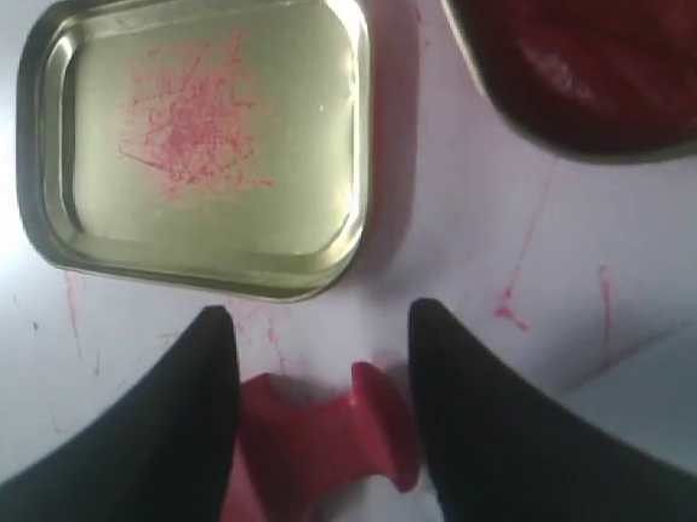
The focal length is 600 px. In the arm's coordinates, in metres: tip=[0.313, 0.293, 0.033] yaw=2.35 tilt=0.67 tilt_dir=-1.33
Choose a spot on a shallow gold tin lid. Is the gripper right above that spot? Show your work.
Shallow gold tin lid: pixel (194, 103)
Spot straight below the gripper: (380, 330)
Offset right in the image ~ -0.065 m
Offset up in the image ~ 0.060 m
Image right, in the arm's axes = (cos(yaw), sin(yaw)) = (cos(2.35), sin(2.35)) = (-0.703, 0.711)
Image up, in the arm's axes = (-sin(yaw), cos(yaw)) = (-0.711, -0.703)
Move = offset right * image right + offset up * image up = -0.065 * (-0.703, 0.711) + 0.060 * (-0.711, -0.703) = (0.003, -0.088) m
New position = tip + move = (0.313, 0.293) + (0.003, -0.088) = (0.316, 0.205) m
Length of the move = sqrt(0.003**2 + (-0.088)**2) = 0.088 m
Lined up (within 0.02 m)? 0.088 >= 0.02, so no
